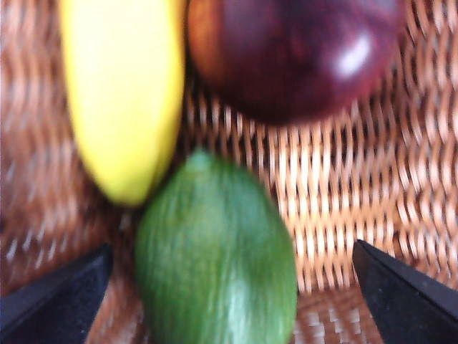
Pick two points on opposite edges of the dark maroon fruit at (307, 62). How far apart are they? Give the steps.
Physical span: about 6.3 cm
Endpoints: (192, 62), (389, 62)
Span in pixels = 389 - 192 = 197 px
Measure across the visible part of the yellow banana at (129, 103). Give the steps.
Physical span: about 3.6 cm
Endpoints: (68, 103), (181, 103)
Span in pixels = 181 - 68 = 113 px
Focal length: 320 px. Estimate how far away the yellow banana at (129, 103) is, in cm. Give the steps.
Distance from the camera = focal length * physical span / span in pixels = 320 * 3.6 / 113 = 10.2 cm
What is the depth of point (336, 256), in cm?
16.8
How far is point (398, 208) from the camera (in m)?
0.162
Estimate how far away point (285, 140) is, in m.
0.155
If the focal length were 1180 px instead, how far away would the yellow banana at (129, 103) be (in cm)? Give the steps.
Distance from the camera = focal length * physical span / span in pixels = 1180 * 3.6 / 113 = 37.6 cm
